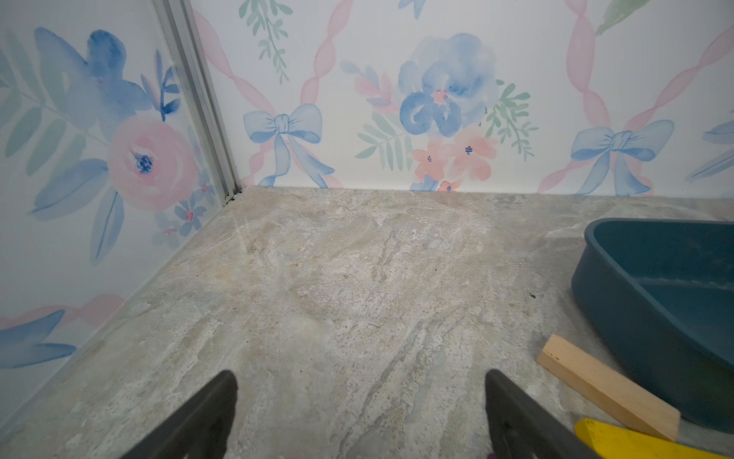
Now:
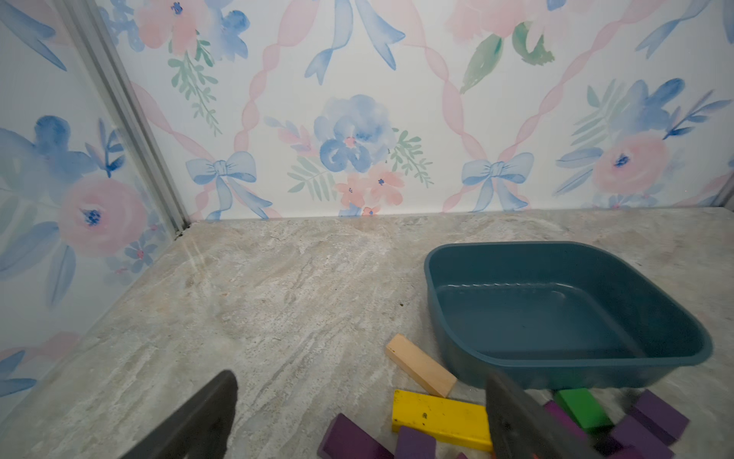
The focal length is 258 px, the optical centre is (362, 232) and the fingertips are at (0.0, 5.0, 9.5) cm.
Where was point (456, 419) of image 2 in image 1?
out of view
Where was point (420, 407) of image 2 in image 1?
[641, 454]
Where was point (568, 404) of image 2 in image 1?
out of view
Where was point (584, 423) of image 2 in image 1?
out of view
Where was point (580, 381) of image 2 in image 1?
out of view
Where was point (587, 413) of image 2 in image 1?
out of view
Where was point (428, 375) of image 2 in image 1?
[628, 401]
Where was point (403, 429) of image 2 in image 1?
out of view
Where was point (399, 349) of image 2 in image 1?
[565, 356]
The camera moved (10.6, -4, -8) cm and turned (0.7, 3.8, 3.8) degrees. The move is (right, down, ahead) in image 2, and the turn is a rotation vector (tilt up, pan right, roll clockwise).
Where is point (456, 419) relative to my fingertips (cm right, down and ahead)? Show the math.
Match in image 1: out of view, so can't triangulate
Depth by eye ≈ 22.9 cm
Right of the camera ≈ 8.4 cm
Down from the camera ≈ 15.5 cm
Offset = (right, down, depth) - fingertips = (8.4, 15.5, 22.9) - (0.0, 5.0, 9.5) = (8.4, 10.5, 13.4) cm
Would closing now pinch that exact spot? no
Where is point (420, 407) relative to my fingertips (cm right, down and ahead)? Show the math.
Match in image 1: (641, 454)
Lens distortion: small
Corrected for the turn = (641, 454) rotated by (-0.7, -3.8, -3.8) degrees = (622, 427)
Shift in x = 622 - 420 = 202 px
Pixels from centre = 622 - 362 = 260 px
Depth = (focal length · move right - pixels from centre · move ahead) / shift = (258 · 10.6 - 260 · (-8)) / 202 = (2734.8 - (-2080)) / 202 = 4814.8 / 202 = 23.8 cm
Right of the camera ≈ 5.4 cm
Down from the camera ≈ 15.1 cm
Offset = (right, down, depth) - fingertips = (5.4, 15.1, 23.8) - (0.0, 5.0, 9.5) = (5.4, 10.1, 14.3) cm
Would closing now pinch that exact spot? no
